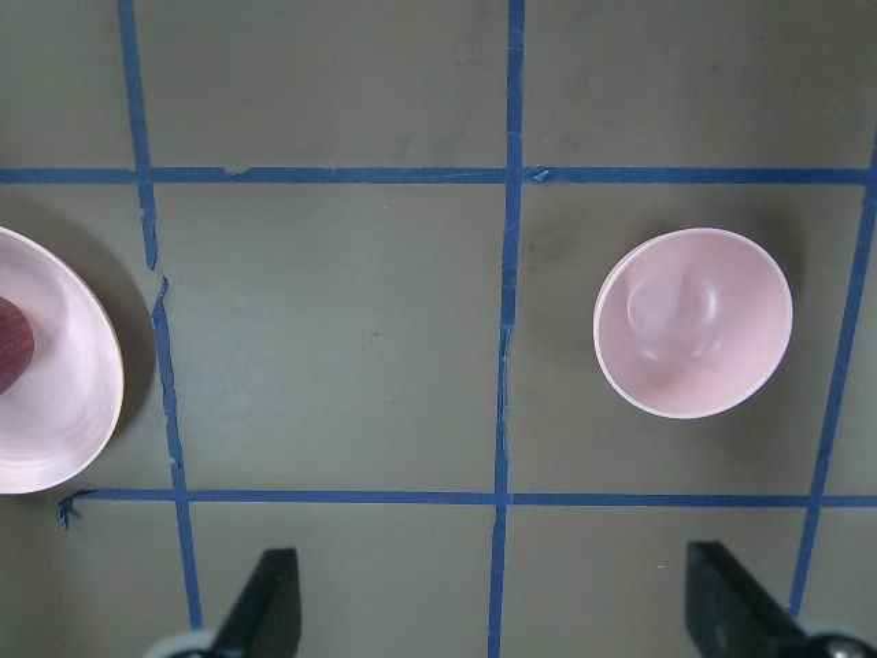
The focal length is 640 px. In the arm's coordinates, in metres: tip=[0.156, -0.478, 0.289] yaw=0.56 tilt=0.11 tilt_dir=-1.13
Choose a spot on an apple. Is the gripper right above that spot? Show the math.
Apple: at (17, 336)
Spot straight below the gripper: (466, 328)
Offset right in the image ≈ -0.296 m
Offset up in the image ≈ 0.006 m
Image right, in the arm's axes = (cos(yaw), sin(yaw)) = (cos(0.56), sin(0.56)) = (0.847, 0.531)
Image up, in the arm's axes = (-sin(yaw), cos(yaw)) = (-0.531, 0.847)
Move = offset right × image right + offset up × image up = -0.296 × (0.847, 0.531) + 0.006 × (-0.531, 0.847) = (-0.254, -0.152) m
Target = tip + move = (0.156, -0.478) + (-0.254, -0.152) = (-0.098, -0.630) m
Length of the move = √((-0.254)² + (-0.152)²) = 0.296 m
Lined up (within 0.02 m)? 0.296 ≥ 0.02, so no
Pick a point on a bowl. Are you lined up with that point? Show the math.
Bowl: at (59, 410)
Spot straight below the gripper: (466, 328)
Offset right in the image ≈ -0.293 m
Offset up in the image ≈ -0.055 m
Image right, in the arm's axes = (cos(yaw), sin(yaw)) = (cos(0.56), sin(0.56)) = (0.847, 0.531)
Image up, in the arm's axes = (-sin(yaw), cos(yaw)) = (-0.531, 0.847)
Move = offset right × image right + offset up × image up = -0.293 × (0.847, 0.531) + (-0.055) × (-0.531, 0.847) = (-0.219, -0.202) m
Target = tip + move = (0.156, -0.478) + (-0.219, -0.202) = (-0.063, -0.680) m
Length of the move = √((-0.219)² + (-0.202)²) = 0.298 m
Lined up (within 0.02 m)? 0.298 ≥ 0.02, so no
